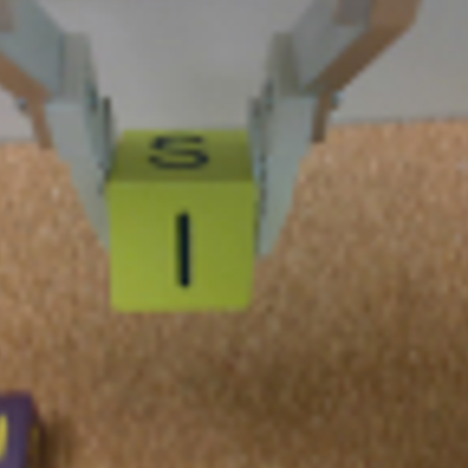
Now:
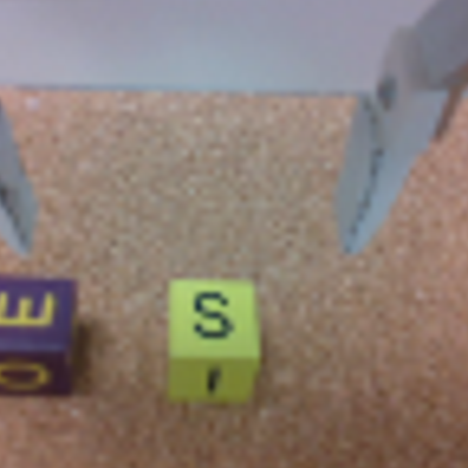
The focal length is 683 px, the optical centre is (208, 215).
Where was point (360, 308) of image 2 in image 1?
[349, 381]
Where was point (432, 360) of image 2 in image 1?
[429, 438]
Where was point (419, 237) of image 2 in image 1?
[408, 289]
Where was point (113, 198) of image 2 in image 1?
[76, 270]
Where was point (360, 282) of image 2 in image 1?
[347, 349]
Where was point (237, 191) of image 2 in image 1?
hidden
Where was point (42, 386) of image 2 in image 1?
out of view
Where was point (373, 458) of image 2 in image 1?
out of view
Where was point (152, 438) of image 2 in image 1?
out of view
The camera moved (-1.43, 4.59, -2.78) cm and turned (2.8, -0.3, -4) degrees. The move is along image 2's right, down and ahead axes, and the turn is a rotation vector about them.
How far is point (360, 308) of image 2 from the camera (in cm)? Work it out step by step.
Same point in image 1: (349, 381)
Lens distortion: small
Without the rotation = (349, 381) rotated by (-2.8, 0.3, 4) degrees = (341, 427)
Shift in y = 427 − 308 = 119 px
Pixels from centre = 427 − 215 = 212 px
Depth = (focal length × move down − pixels from centre × move ahead) ÷ shift = (683 × 4.59 − 212 × (-2.78)) ÷ 119 = (3134.97 − (-589.36)) ÷ 119 = 3724.33 ÷ 119 = 31.3 cm
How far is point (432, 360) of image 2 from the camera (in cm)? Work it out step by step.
Same point in image 1: (429, 438)
Lens distortion: small
Without the rotation = (429, 438) rotated by (-2.8, 0.3, 4) degrees = (419, 491)
Shift in y = 491 − 360 = 131 px
Pixels from centre = 491 − 215 = 276 px
Depth = (focal length × move down − pixels from centre × move ahead) ÷ shift = (683 × 4.59 − 276 × (-2.78)) ÷ 131 = (3134.97 − (-767.28)) ÷ 131 = 3902.25 ÷ 131 = 29.8 cm
